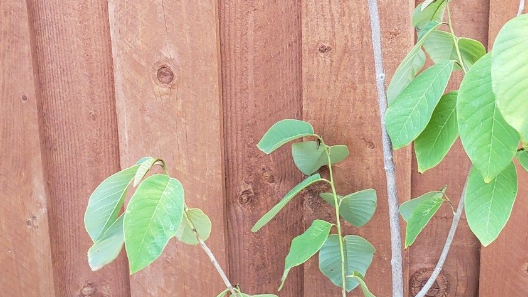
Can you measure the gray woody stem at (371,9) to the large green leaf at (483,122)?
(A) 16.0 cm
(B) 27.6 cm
(B) 27.6 cm
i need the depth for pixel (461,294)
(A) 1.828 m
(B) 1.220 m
(A) 1.828 m
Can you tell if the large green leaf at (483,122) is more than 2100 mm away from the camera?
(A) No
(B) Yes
(A) No
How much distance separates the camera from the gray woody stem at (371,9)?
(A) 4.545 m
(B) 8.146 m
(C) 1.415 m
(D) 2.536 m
(C) 1.415 m
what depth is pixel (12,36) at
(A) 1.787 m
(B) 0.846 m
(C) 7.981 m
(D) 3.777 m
(A) 1.787 m
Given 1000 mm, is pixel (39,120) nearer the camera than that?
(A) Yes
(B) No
(B) No
